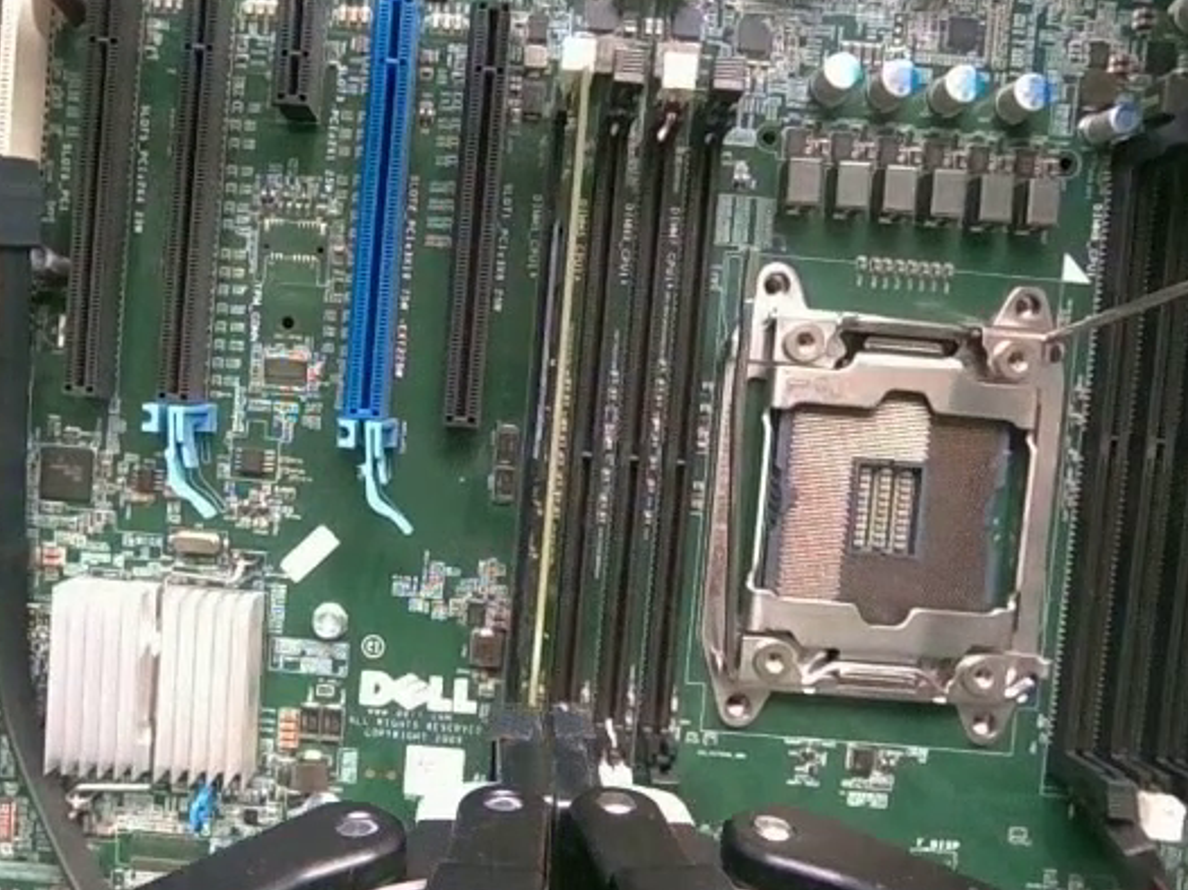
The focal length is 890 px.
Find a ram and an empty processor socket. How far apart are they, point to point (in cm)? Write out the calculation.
Ram: at (549, 400), depth ≈ 19.6 cm
Empty processor socket: at (888, 491), depth ≈ 19.7 cm
Difference across the image ≈ 7.8 cm
Depth difference = 19.7 - 19.6 = 0.1 cm
Total distance = √(difference across the image² + depth difference²) = √(7.8² + 0.1²) = 7.8 cm
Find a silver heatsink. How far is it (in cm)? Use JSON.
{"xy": [154, 669], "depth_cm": 19.4}
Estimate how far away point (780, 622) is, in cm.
19.5
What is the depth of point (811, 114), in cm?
19.7
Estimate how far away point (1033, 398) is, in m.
0.19
